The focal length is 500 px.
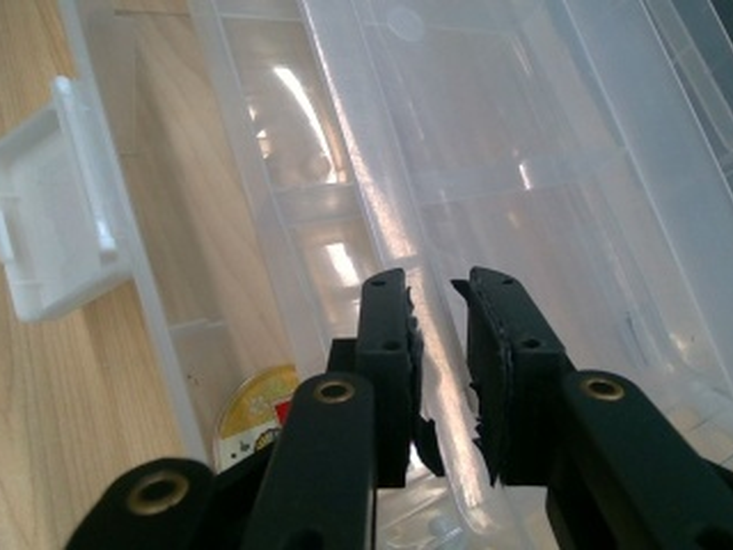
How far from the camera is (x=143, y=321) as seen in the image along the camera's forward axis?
24.2cm

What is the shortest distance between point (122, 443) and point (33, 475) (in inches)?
1.29

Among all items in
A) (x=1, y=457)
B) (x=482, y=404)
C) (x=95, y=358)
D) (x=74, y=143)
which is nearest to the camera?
(x=482, y=404)

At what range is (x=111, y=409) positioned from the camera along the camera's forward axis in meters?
0.23

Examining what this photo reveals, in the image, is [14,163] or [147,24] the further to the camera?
[147,24]

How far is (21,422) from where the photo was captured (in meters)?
0.21

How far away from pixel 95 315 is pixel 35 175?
0.07 meters

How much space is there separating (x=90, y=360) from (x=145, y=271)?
101mm

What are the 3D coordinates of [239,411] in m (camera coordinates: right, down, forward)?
(-0.055, 0.060, 0.221)

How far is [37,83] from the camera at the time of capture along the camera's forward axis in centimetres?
26.1

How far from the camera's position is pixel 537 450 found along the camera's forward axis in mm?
76

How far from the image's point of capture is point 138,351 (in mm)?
237

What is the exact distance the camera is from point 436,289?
11.9 centimetres

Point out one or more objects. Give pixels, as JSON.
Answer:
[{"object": "clear tray wall", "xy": [443, 299]}]

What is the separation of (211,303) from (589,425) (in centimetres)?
22.4

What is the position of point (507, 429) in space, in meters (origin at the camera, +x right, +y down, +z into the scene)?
(0.022, 0.024, 0.076)

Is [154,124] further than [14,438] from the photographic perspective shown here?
Yes

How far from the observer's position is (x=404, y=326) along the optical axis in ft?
0.28
